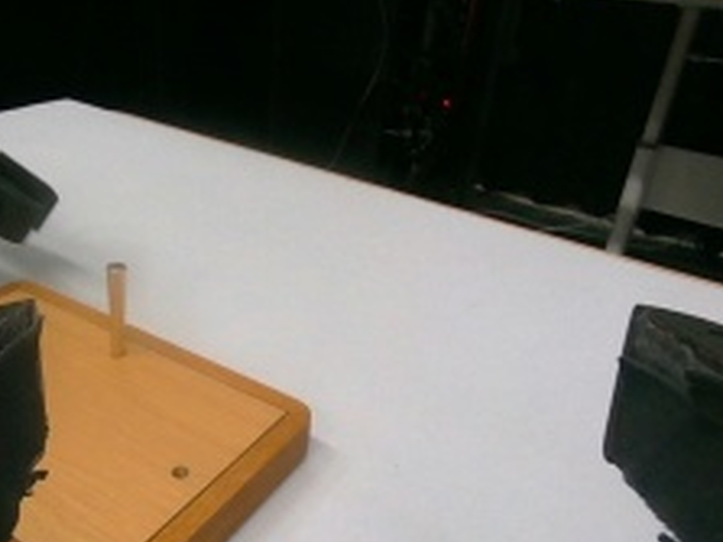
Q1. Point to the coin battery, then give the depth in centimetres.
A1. I can't spot any coin battery.

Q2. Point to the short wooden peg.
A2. (118, 309)

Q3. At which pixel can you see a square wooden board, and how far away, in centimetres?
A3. (137, 439), 23.8 centimetres

